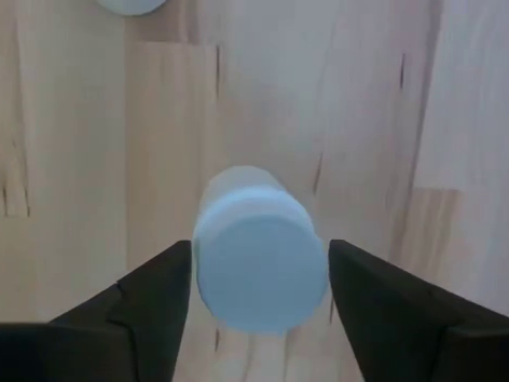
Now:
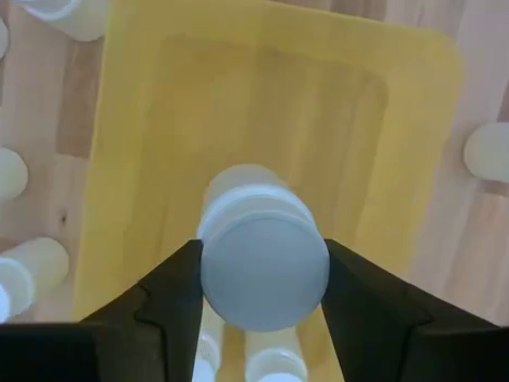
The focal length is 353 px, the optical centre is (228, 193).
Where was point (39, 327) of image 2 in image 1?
on the gripper
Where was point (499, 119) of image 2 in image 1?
out of view
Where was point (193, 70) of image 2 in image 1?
out of view
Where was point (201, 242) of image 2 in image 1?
on the gripper
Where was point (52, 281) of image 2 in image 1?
out of view
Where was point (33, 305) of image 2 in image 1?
out of view
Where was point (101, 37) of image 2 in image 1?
out of view
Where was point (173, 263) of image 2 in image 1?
on the gripper
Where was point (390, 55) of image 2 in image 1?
out of view
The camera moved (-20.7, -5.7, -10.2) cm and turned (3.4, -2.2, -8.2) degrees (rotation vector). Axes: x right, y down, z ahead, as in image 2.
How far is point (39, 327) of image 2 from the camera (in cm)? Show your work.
In image 1: it moves with the camera, so can't triangulate
Estimated depth ≈ 3.5 cm
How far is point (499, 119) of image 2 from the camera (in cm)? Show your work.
In image 1: out of view, so can't triangulate
Estimated depth ≈ 24.3 cm
